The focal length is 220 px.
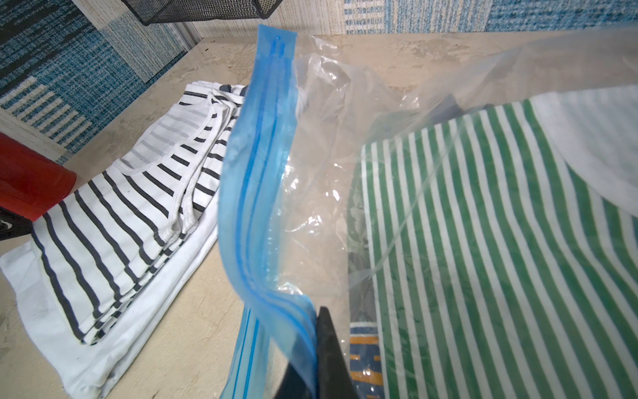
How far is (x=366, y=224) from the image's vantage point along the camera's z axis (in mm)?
175

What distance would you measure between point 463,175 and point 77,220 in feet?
1.331

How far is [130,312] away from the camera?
0.662ft

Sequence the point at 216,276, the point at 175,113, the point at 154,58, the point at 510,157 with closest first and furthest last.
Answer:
1. the point at 510,157
2. the point at 216,276
3. the point at 175,113
4. the point at 154,58

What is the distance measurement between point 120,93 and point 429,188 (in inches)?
26.61

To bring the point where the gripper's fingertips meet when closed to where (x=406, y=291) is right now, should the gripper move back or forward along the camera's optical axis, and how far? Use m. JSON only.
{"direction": "forward", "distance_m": 0.047}

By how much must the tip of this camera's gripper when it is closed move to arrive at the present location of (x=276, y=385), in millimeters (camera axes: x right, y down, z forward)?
(-27, 71, 60)

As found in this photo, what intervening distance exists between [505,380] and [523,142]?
0.401ft

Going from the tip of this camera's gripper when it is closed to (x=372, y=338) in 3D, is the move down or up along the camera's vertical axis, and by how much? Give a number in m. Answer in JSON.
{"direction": "down", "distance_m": 0.032}

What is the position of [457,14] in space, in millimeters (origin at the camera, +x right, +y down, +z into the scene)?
(188, -226, 294)

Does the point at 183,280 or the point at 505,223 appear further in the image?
the point at 183,280

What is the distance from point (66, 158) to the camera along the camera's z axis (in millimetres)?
470

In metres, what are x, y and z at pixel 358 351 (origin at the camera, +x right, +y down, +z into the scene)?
(0.028, 0.092, 0.143)

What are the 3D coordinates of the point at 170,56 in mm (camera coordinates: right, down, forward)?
(-375, -343, 579)

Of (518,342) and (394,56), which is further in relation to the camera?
(394,56)

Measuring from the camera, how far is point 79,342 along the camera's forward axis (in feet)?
0.630

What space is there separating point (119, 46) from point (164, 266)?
1.781 feet

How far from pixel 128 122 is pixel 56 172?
0.448 feet

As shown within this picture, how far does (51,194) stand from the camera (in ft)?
1.118

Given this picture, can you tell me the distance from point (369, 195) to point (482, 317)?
0.327ft

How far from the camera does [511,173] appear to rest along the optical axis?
5.27 inches

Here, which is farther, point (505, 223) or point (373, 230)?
point (373, 230)

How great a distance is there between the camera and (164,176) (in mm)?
281

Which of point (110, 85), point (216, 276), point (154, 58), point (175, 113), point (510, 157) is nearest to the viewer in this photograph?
point (510, 157)

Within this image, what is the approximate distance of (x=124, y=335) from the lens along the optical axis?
7.60 inches

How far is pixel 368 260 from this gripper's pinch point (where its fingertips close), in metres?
0.081

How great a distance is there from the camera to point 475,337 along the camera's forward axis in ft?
0.390
